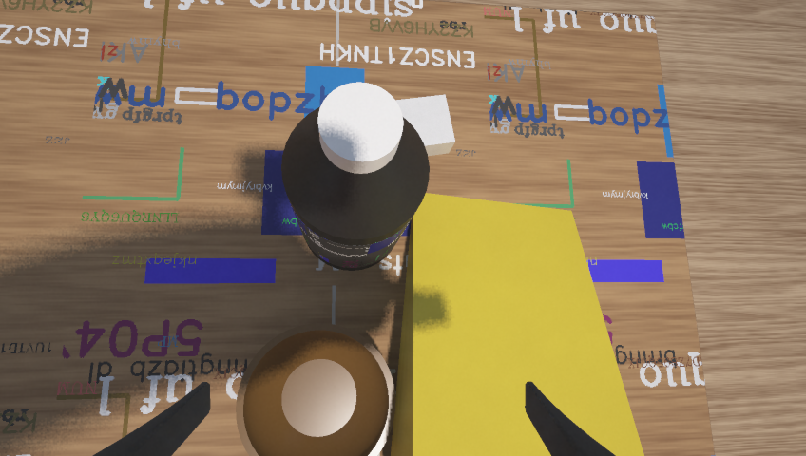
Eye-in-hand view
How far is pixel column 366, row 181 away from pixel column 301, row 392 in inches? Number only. 7
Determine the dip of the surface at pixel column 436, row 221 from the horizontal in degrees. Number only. 29
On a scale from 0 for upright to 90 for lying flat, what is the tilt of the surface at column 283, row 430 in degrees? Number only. 48
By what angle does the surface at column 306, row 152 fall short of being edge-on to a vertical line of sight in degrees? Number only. 32
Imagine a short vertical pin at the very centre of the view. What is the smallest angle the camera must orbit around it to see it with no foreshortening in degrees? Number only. 76
